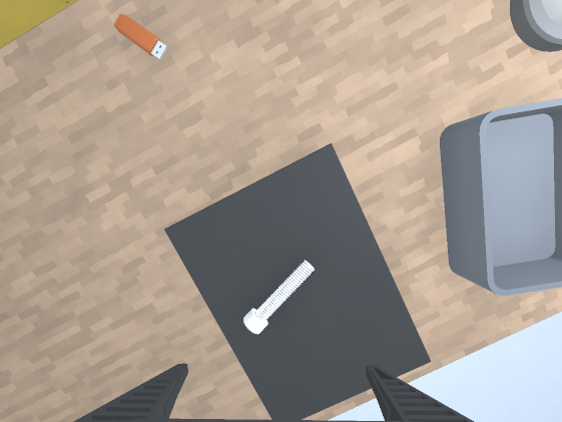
1. Which way should the end effector shift to line up with the box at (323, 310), left or right?
Right
2. Which way should the end effector shift to line up with the plug, left or right?
Left
3. Which way should the end effector shift to line up with the surface at (305, 194), left or right?
Right
4. Which way should the end effector shift to line up with the bin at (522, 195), left or right?
Right
